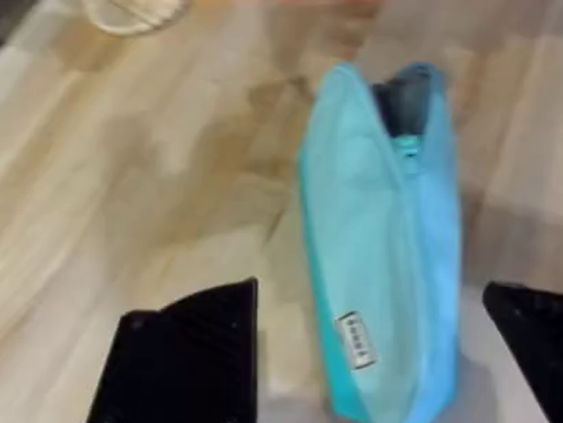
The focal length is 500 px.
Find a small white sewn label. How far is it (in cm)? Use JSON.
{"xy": [350, 324], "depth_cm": 30.0}
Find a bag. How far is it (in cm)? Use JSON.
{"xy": [377, 156], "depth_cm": 29.5}
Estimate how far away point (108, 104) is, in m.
0.44
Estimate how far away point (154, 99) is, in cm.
43.4
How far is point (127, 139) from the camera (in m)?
0.42
